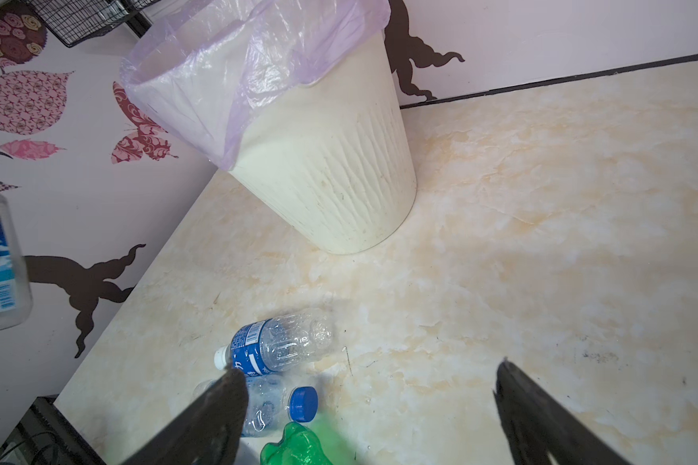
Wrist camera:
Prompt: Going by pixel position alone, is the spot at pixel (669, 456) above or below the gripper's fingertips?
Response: below

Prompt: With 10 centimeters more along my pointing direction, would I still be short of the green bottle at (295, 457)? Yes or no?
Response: no

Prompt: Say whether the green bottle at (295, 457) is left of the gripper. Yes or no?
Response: yes

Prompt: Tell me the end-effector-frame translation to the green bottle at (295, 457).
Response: 7.3 centimeters to the left, then 22.6 centimeters down, then 8.0 centimeters forward

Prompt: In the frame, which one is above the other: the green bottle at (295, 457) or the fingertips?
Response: the fingertips

